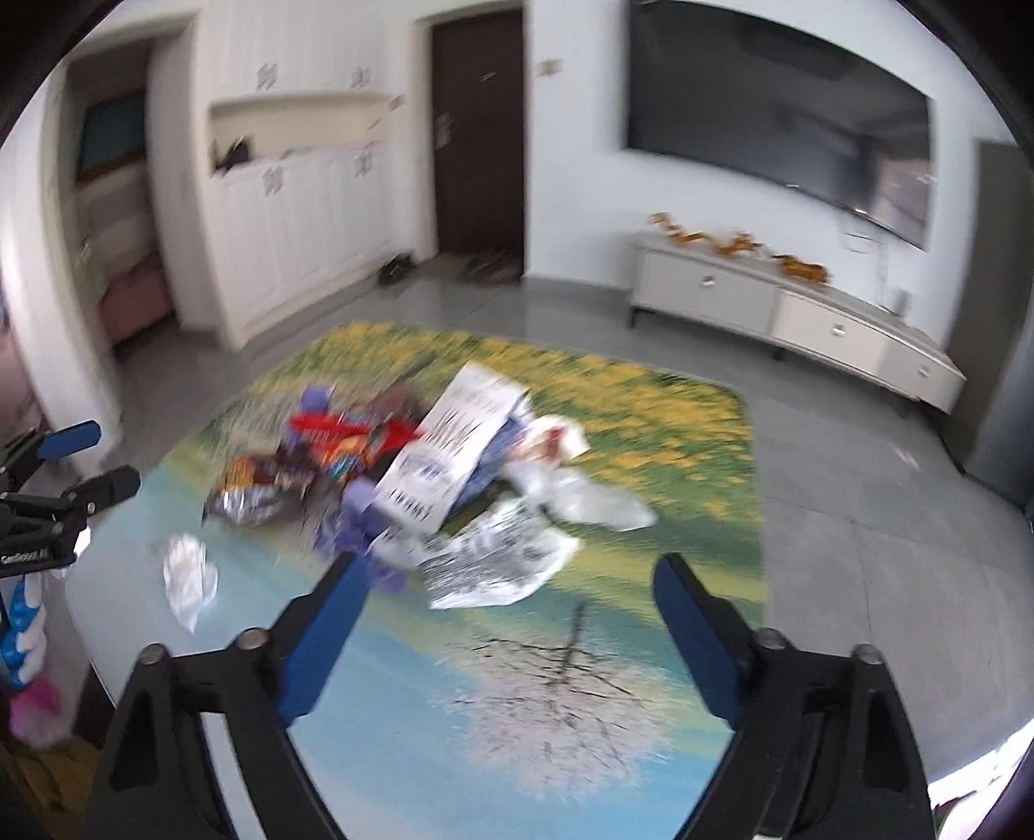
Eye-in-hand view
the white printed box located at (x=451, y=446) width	5cm
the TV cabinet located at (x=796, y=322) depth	131cm
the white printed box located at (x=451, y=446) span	13cm
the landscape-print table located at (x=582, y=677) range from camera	20cm
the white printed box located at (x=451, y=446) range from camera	28cm
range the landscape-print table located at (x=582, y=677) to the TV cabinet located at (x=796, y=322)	175cm
